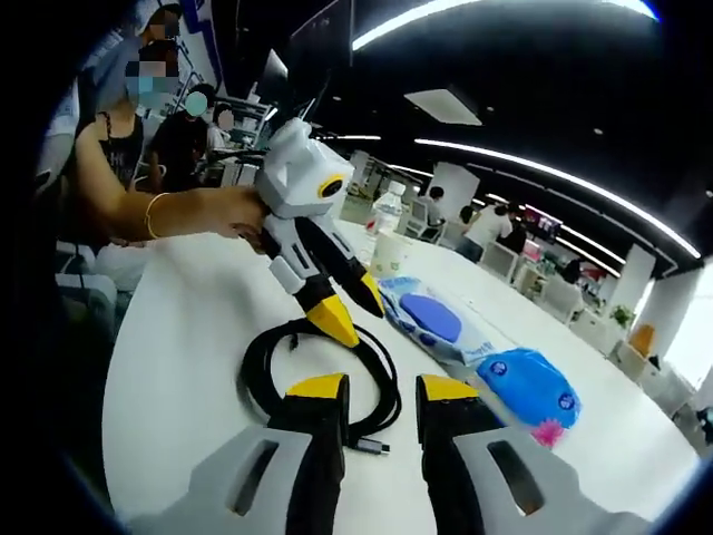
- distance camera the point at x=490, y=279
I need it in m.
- 0.935 metres
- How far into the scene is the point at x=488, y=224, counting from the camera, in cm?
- 280.5 centimetres
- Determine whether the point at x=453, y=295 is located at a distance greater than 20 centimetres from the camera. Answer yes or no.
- yes
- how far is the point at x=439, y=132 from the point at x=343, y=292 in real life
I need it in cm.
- 509.3 centimetres
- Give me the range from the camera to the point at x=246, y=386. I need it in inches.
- 5.6 inches
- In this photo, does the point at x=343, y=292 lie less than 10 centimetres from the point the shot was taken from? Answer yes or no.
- no
